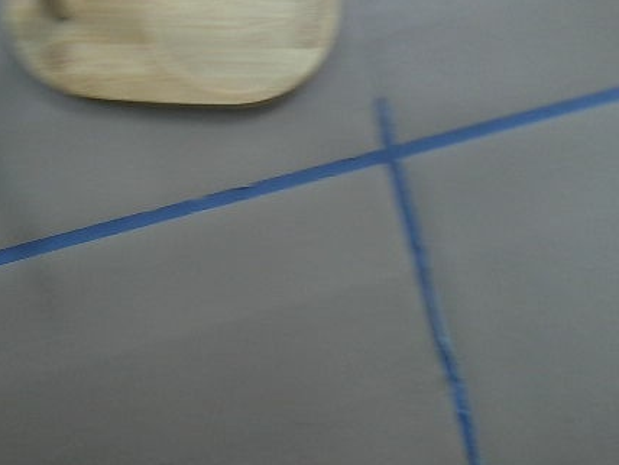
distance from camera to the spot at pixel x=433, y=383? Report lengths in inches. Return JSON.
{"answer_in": 17}
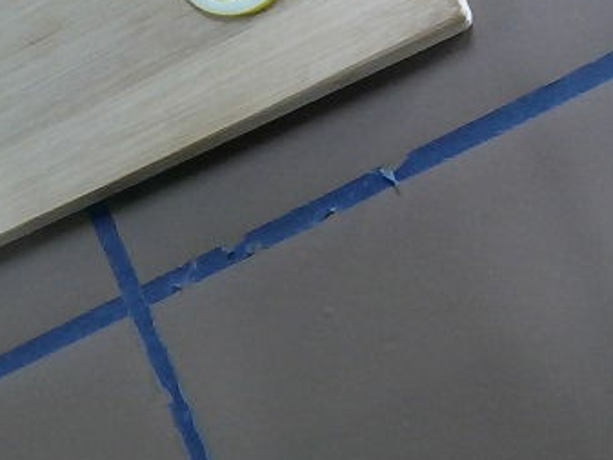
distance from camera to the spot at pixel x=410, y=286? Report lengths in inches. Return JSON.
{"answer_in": 14}
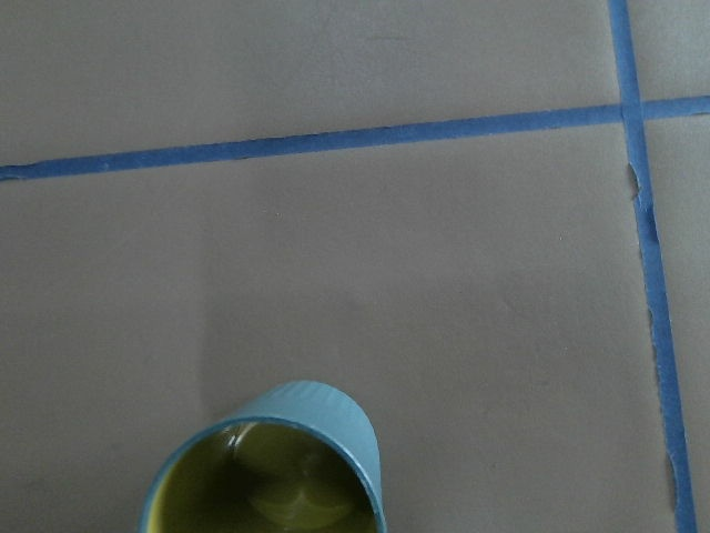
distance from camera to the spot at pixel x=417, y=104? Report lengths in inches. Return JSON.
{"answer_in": 11}
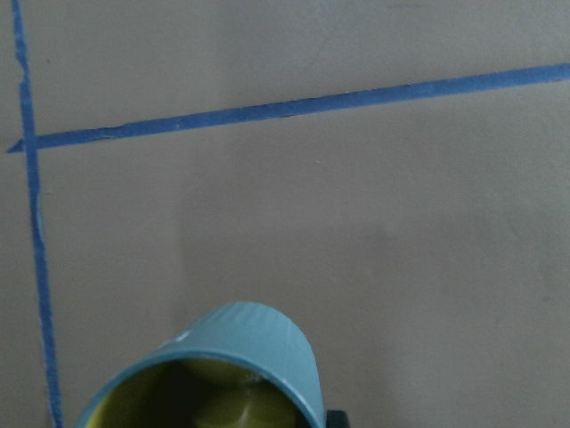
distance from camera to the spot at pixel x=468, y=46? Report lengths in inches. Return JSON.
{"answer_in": 10}
